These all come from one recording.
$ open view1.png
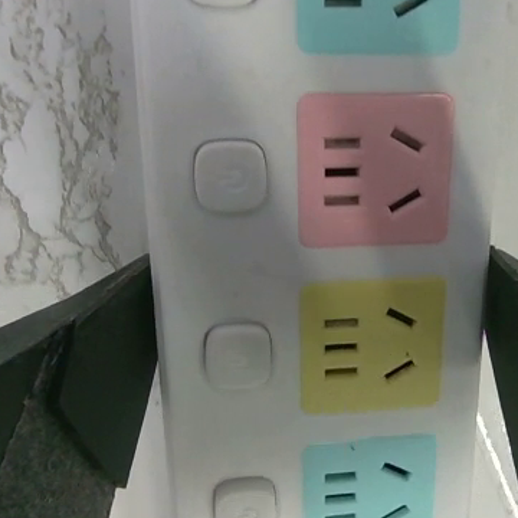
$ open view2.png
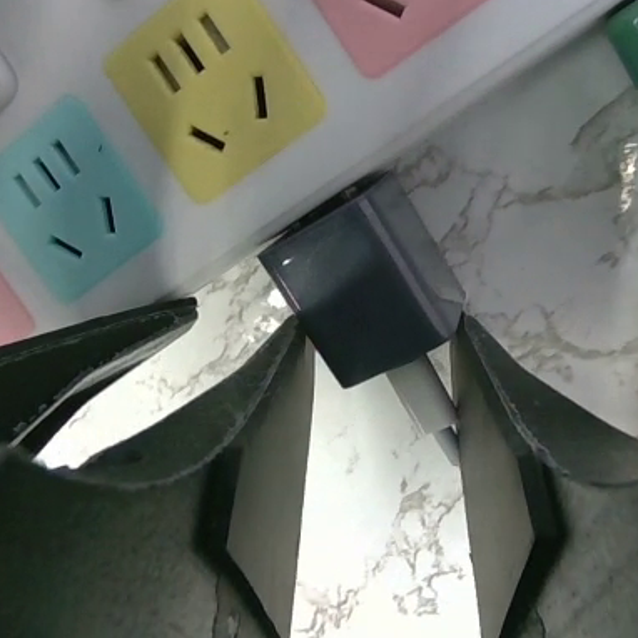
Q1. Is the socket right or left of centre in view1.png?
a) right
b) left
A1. a

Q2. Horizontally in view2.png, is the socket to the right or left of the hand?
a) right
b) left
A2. b

